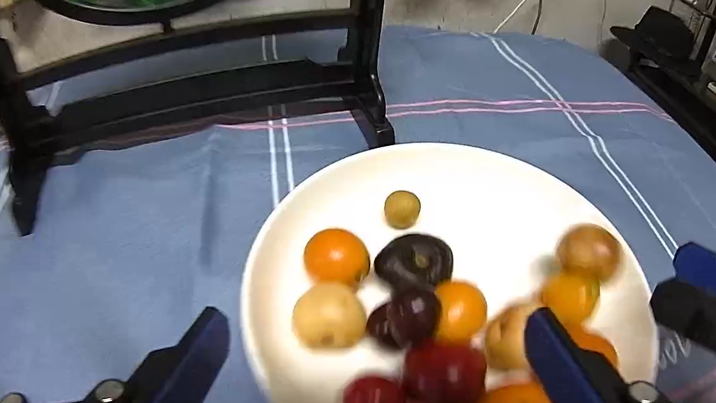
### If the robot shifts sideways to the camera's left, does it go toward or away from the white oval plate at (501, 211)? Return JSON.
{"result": "away from"}

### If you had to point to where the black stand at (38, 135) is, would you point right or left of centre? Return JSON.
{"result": "left"}

